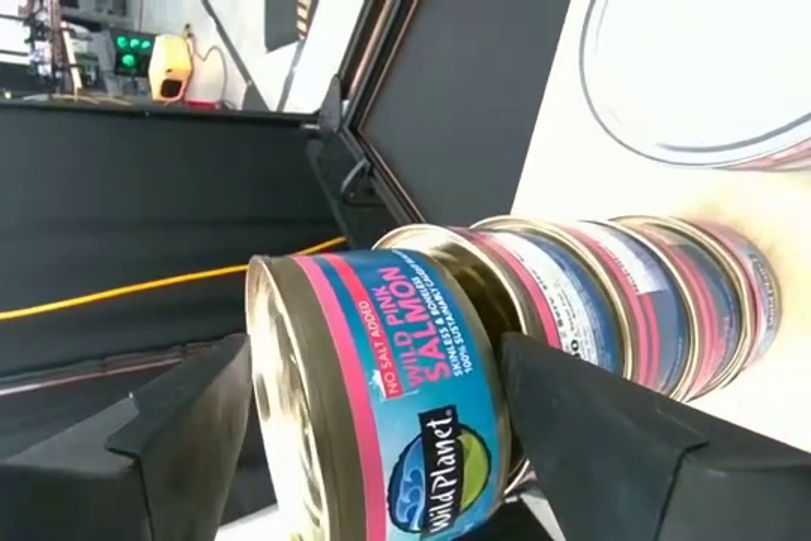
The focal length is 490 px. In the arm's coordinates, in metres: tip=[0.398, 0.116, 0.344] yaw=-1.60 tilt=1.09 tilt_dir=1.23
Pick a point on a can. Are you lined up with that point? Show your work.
Can: pixel (711, 272)
Going straight down, the gripper lands at: (380, 361)
Gap right in the image ≈ 0.003 m
Gap up in the image ≈ 0.015 m
Image right, in the arm's axes = (cos(yaw), sin(yaw)) = (cos(-1.60), sin(-1.60)) = (-0.029, -1.000)
Image up, in the arm's axes = (-sin(yaw), cos(yaw)) = (1.000, -0.029)
Move = gap right · image right + gap up · image up = 0.003 · (-0.029, -1.000) + 0.015 · (1.000, -0.029) = (0.015, -0.003) m
Target = tip + move = (0.398, 0.116) + (0.015, -0.003) = (0.413, 0.113) m
Distance to move = √(0.015² + (-0.003)²) = 0.015 m
Lined up (within 0.02 m)? 0.015 < 0.02, so yes
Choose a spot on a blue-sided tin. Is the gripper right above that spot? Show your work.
Blue-sided tin: pixel (660, 325)
Going straight down, the gripper lands at: (380, 361)
Gap right in the image ≈ 0.011 m
Gap up in the image ≈ 0.001 m
Image right, in the arm's axes = (cos(yaw), sin(yaw)) = (cos(-1.60), sin(-1.60)) = (-0.029, -1.000)
Image up, in the arm's axes = (-sin(yaw), cos(yaw)) = (1.000, -0.029)
Move = gap right · image right + gap up · image up = 0.011 · (-0.029, -1.000) + 0.001 · (1.000, -0.029) = (0.001, -0.011) m
Target = tip + move = (0.398, 0.116) + (0.001, -0.011) = (0.399, 0.105) m
Distance to move = √(0.001² + (-0.011)²) = 0.011 m
Lined up (within 0.02 m)? 0.011 < 0.02, so yes
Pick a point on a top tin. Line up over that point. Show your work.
Top tin: pixel (697, 92)
Going straight down, the gripper lands at: (380, 361)
Gap right in the image ≈ 0.010 m
Gap up in the image ≈ 0.071 m
Image right, in the arm's axes = (cos(yaw), sin(yaw)) = (cos(-1.60), sin(-1.60)) = (-0.029, -1.000)
Image up, in the arm's axes = (-sin(yaw), cos(yaw)) = (1.000, -0.029)
Move = gap right · image right + gap up · image up = 0.010 · (-0.029, -1.000) + 0.071 · (1.000, -0.029) = (0.071, -0.012) m
Target = tip + move = (0.398, 0.116) + (0.071, -0.012) = (0.469, 0.104) m
Distance to move = √(0.071² + (-0.012)²) = 0.072 m
Lined up already (within 0.02 m)? 0.072 ≥ 0.02, so no
